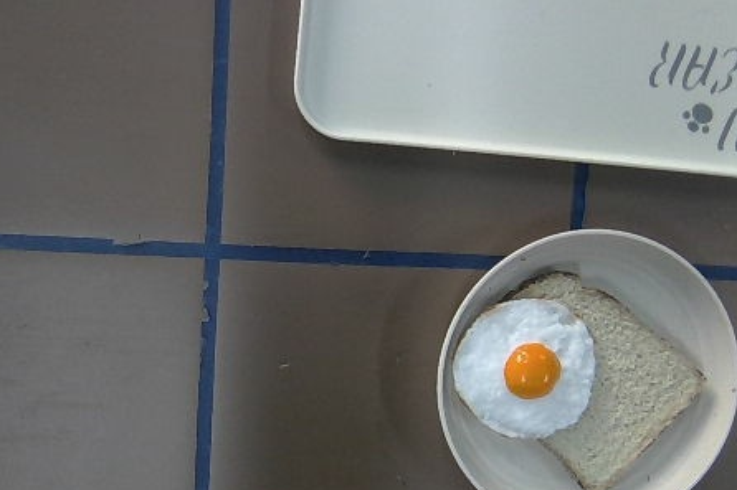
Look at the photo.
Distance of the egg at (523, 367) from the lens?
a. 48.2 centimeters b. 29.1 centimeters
a.
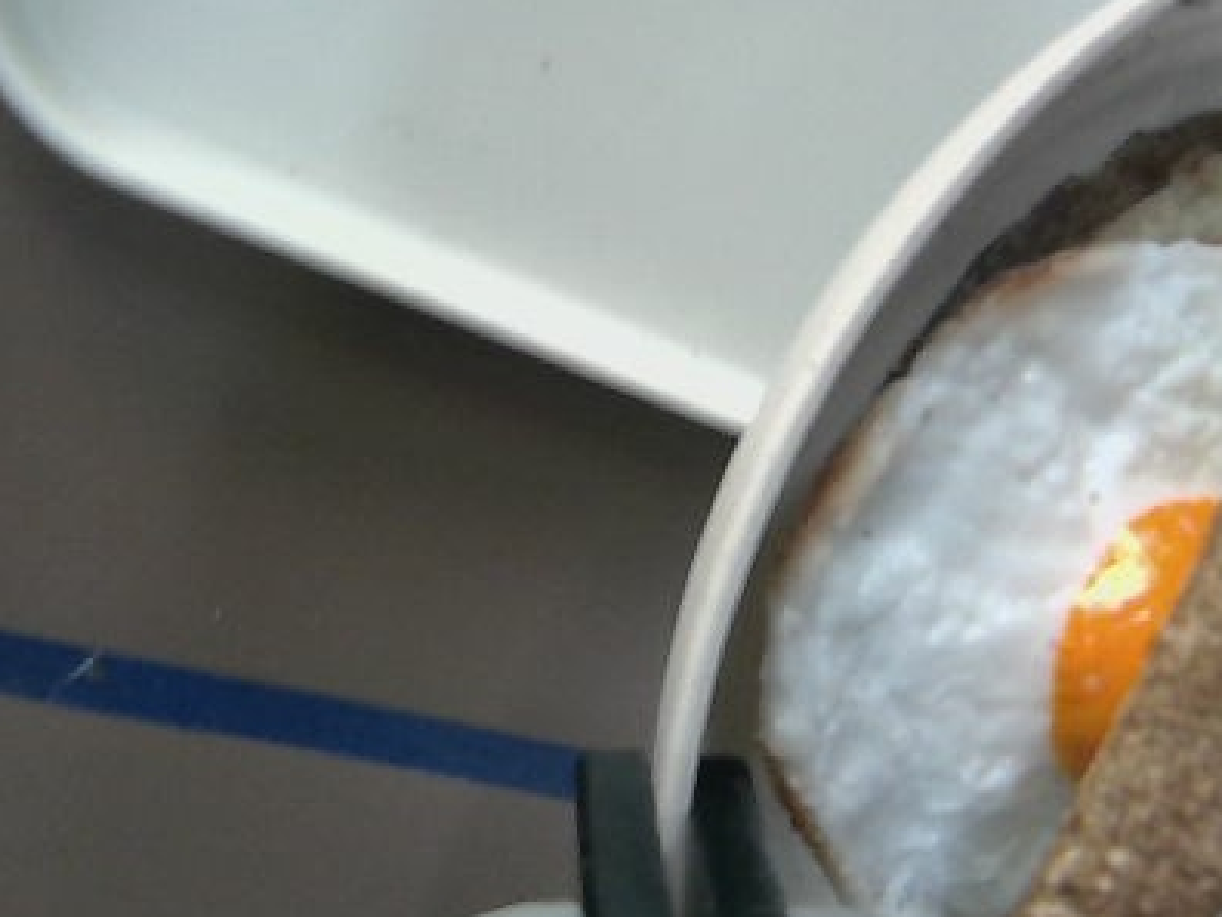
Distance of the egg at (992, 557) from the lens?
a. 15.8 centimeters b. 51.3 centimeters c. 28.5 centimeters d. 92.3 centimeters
a.
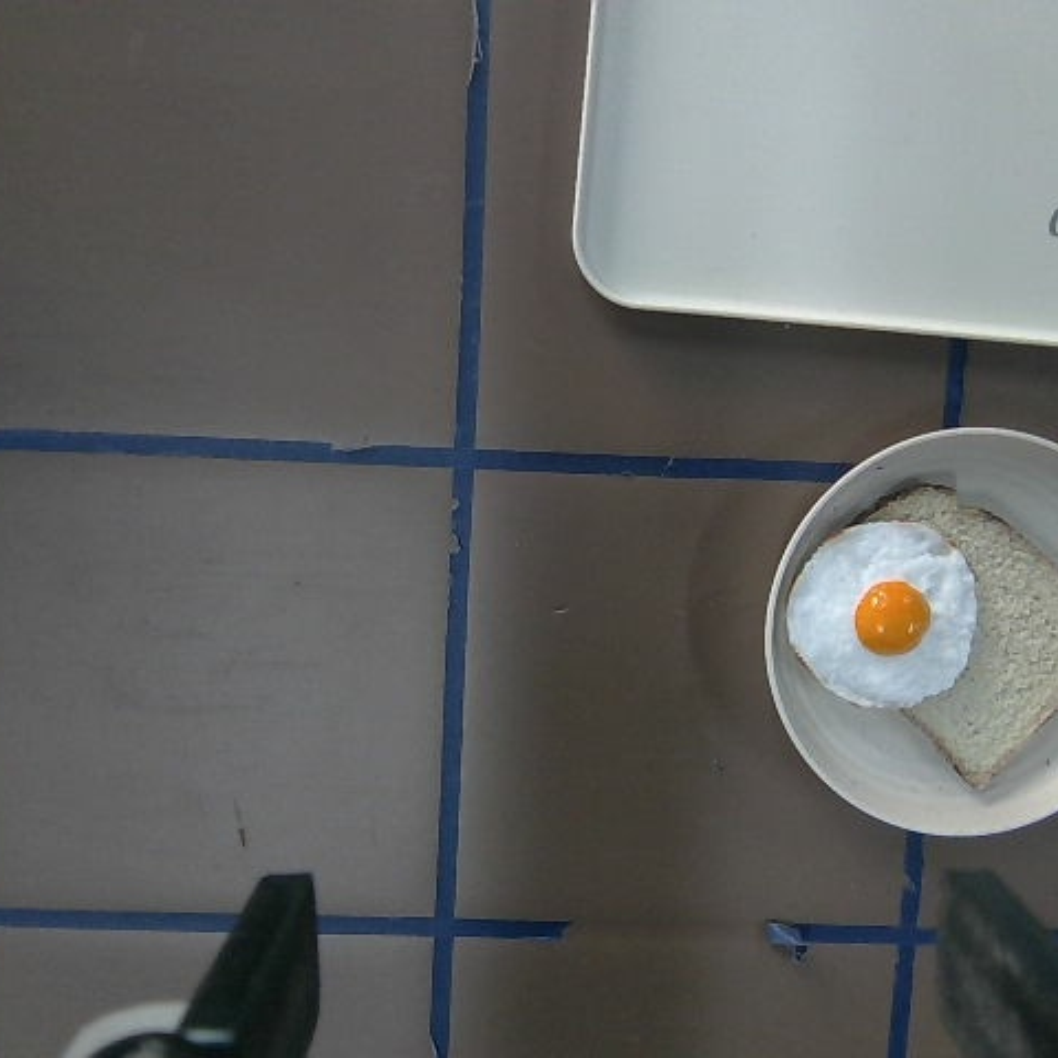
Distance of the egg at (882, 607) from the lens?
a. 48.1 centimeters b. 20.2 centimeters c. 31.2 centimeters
a.
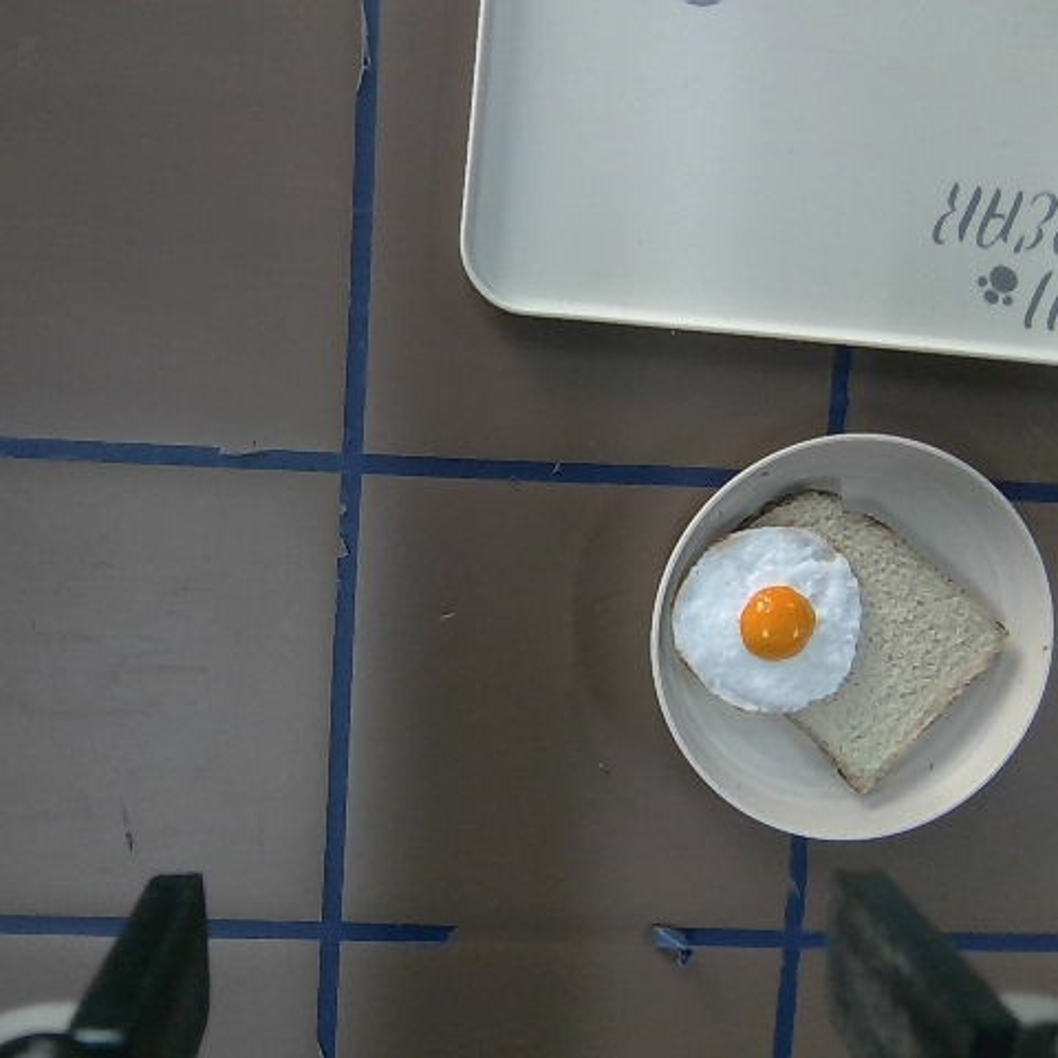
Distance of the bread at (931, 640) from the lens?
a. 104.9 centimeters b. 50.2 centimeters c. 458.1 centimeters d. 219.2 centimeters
b.
